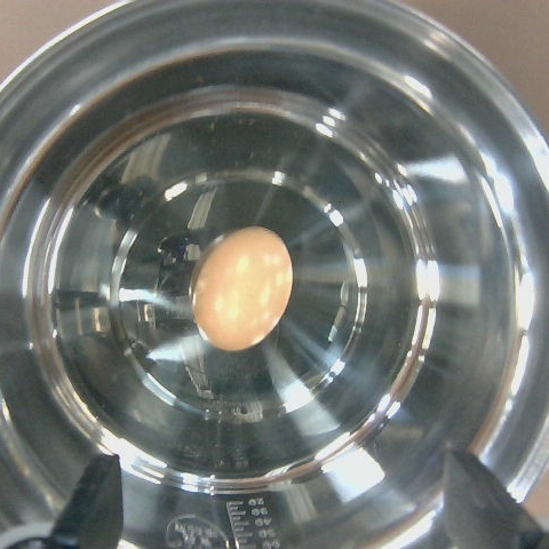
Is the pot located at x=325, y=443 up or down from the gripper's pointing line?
down
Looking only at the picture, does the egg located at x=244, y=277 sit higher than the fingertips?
yes
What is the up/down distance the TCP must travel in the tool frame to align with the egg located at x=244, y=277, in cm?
up: 5 centimeters
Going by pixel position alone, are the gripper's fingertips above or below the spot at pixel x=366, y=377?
below
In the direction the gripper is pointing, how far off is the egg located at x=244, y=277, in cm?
about 9 centimeters
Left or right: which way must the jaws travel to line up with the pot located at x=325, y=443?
right
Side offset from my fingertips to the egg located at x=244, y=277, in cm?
left: 1 centimeter
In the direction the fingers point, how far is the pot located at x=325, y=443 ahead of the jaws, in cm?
about 11 centimeters
